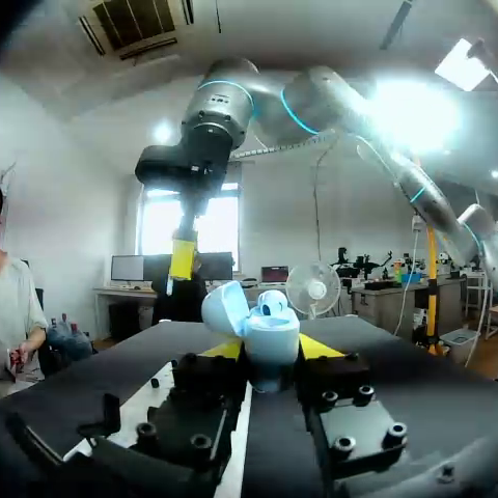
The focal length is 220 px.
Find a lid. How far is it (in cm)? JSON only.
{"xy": [224, 307], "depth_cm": 10.1}
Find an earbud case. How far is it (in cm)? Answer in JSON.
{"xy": [263, 330], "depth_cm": 9.3}
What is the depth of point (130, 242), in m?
2.774
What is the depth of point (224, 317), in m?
0.100
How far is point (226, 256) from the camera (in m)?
2.512
